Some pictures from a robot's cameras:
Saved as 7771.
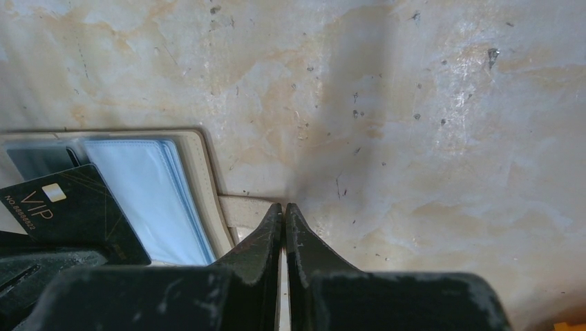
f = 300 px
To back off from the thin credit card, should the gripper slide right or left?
right
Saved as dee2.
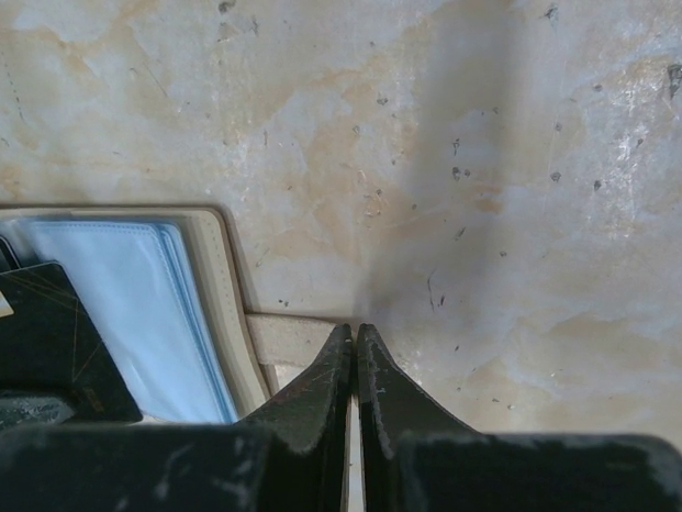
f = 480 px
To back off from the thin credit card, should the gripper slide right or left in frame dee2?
right
